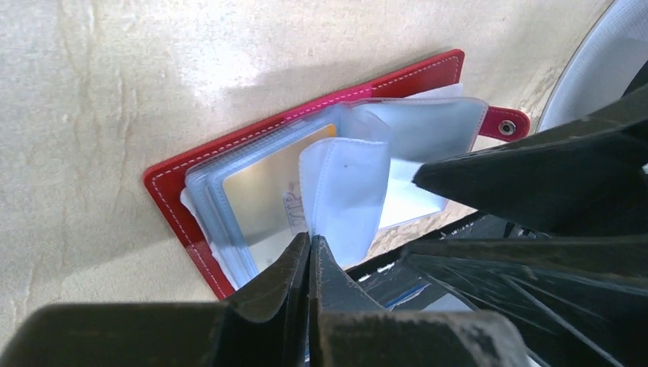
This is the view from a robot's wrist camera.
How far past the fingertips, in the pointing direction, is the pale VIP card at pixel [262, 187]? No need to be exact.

1 cm

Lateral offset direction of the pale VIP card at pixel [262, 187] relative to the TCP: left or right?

Left

